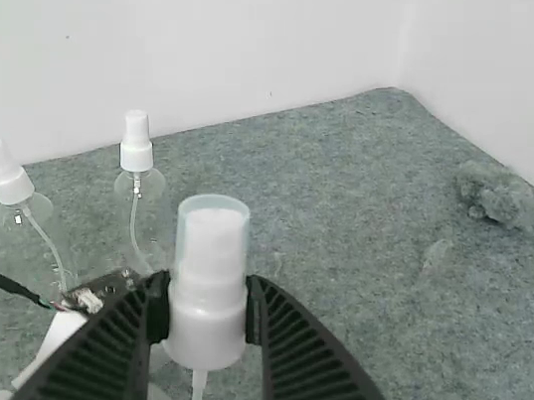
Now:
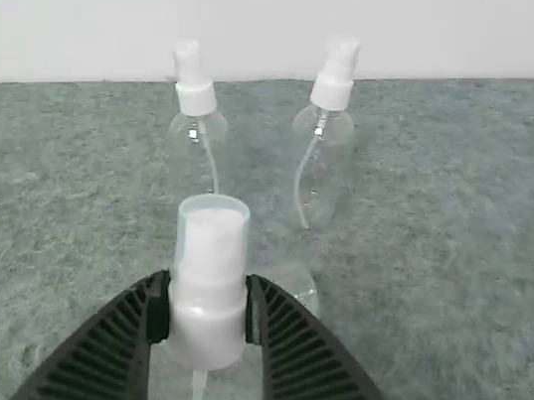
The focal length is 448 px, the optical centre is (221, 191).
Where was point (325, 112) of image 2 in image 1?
[137, 174]
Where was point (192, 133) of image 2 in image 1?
[17, 219]
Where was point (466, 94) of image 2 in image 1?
[270, 127]
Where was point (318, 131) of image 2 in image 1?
[136, 190]
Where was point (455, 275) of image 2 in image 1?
[287, 281]
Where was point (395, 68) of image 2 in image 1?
[211, 116]
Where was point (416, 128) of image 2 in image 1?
[235, 164]
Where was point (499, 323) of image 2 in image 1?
[327, 311]
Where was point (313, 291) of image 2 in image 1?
hidden
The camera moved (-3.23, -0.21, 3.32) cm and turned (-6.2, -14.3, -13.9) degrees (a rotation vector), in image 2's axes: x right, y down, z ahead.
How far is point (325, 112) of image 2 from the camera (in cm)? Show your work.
Match in image 1: (137, 174)
Lens distortion: small
With the camera's turn undone = (137, 174) rotated by (6.2, 14.3, 13.9) degrees = (261, 120)
Disparity in x = 261 - 325 = -64 px
Pixels from centre = 261 - 221 = 40 px
Depth = (focal length * move right - pixels from centre * move ahead) / disparity = (448 * (-3.23) - 40 * 3.32) / (-64) = (-1447.04 - 132.8) / (-64) = -1579.84 / (-64) = 24.7 cm
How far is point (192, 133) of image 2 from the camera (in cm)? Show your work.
Match in image 1: (17, 219)
Lens distortion: small
With the camera's turn undone = (17, 219) rotated by (6.2, 14.3, 13.9) degrees = (144, 137)
Disparity in x = 144 - 192 = -48 px
Pixels from centre = 144 - 221 = -77 px
Depth = (focal length * move right - pixels from centre * move ahead) / disparity = (448 * (-3.23) - (-77) * 3.32) / (-48) = (-1447.04 - (-255.64)) / (-48) = -1191.4 / (-48) = 24.8 cm
